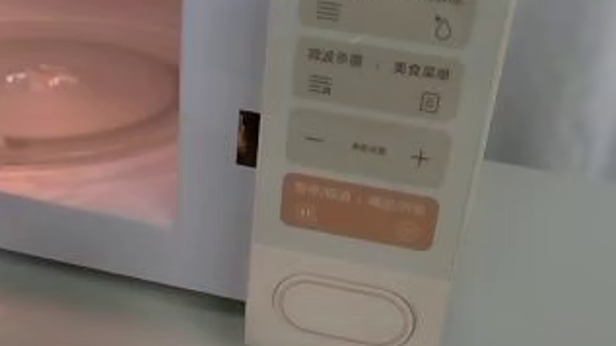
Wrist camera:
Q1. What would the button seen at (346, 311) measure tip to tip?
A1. 5.7 cm

